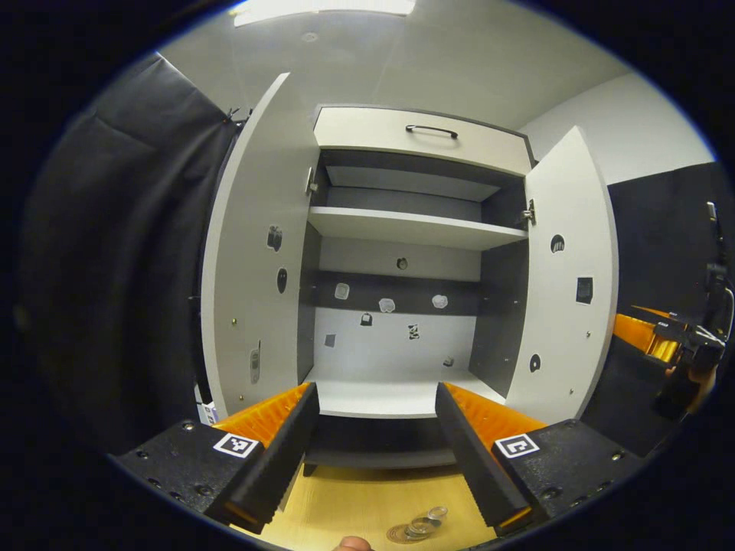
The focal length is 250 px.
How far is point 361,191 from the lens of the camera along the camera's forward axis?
702 mm

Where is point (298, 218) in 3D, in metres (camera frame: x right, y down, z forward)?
(-0.117, -0.110, 0.396)

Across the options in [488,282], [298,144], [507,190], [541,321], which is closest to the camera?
[298,144]

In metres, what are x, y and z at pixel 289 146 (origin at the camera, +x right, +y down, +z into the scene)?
(-0.110, -0.202, 0.282)

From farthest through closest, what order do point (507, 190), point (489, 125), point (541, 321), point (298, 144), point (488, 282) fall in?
point (488, 282) > point (507, 190) > point (489, 125) > point (541, 321) > point (298, 144)

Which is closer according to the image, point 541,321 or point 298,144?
point 298,144

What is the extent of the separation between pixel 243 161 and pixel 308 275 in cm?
41.3

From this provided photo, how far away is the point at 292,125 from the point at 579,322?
1.761 feet

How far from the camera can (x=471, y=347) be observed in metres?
0.678

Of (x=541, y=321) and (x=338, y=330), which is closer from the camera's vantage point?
(x=541, y=321)

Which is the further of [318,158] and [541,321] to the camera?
[318,158]

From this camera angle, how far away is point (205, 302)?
0.559 ft

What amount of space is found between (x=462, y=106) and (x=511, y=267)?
166.7cm

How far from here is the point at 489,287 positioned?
62.5 cm

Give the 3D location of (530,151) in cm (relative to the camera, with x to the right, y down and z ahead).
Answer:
(38.1, -34.1, 41.4)

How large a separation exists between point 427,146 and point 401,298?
0.463 metres

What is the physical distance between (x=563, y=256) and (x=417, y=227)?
315mm

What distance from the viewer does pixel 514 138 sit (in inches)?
16.49

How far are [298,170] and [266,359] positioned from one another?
12.68 inches

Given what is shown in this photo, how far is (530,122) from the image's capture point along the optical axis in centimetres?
129.8

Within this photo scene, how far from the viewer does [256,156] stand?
0.203 meters

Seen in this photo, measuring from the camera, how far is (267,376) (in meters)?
0.280

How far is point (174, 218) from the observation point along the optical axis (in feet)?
1.711
